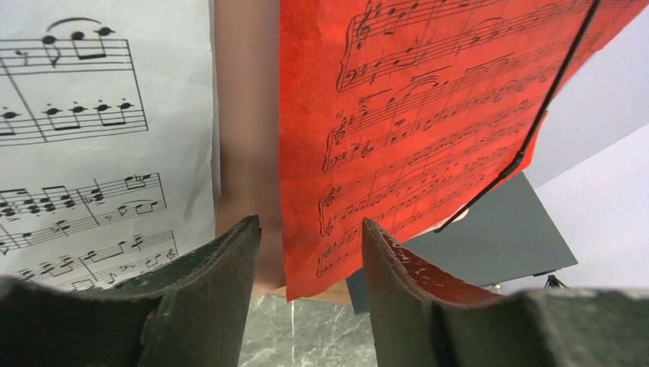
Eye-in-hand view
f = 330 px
Depth of the point at x=161, y=168 from the viewer? -> 3.8 inches.
Is the point at x=546, y=60 in front of the point at x=489, y=65, as seen from the camera? Reply YES or NO. -> NO.
Depth reading at the point at x=530, y=228? -> 21.7 inches.
Which object, the point at x=590, y=112 or the point at x=404, y=310, has more distance to the camera? -> The point at x=590, y=112.
Could you estimate how far the point at x=470, y=238 is from the camera? -> 18.5 inches.
Estimate the true distance between the point at x=489, y=65 and the point at x=590, y=112. -> 28.7 inches.
